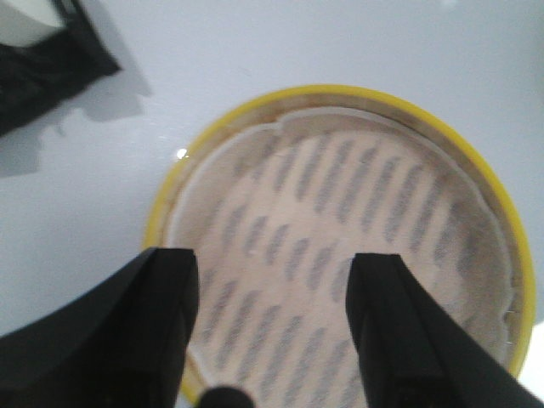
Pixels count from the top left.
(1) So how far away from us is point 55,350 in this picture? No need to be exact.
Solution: 7 centimeters
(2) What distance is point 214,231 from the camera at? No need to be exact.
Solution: 28 centimeters
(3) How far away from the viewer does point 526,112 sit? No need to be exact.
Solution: 36 centimeters
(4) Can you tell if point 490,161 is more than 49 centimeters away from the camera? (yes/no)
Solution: no
